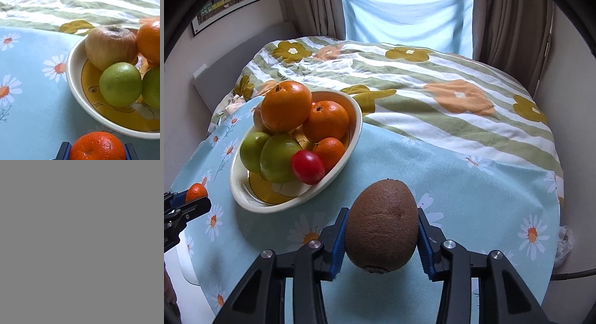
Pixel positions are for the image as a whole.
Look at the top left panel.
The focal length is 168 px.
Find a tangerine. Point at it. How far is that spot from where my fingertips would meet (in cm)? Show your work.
Where the fingertips would meet: at (97, 148), depth ≈ 13.1 cm
Tangerine: at (98, 158), depth ≈ 9.5 cm
Ahead = object depth - fingertip depth = 9.5 - 13.1 = -3.6 cm
Right of the fingertips ≈ 0.0 cm
Down from the fingertips ≈ -0.3 cm
Total distance = √(ahead² + right² + down²) = √((-3.6)² + 0.0² + (-0.3)²) = 3.6 cm
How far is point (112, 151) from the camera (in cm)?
9.9
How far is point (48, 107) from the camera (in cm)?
21.3
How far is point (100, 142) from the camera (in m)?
0.101
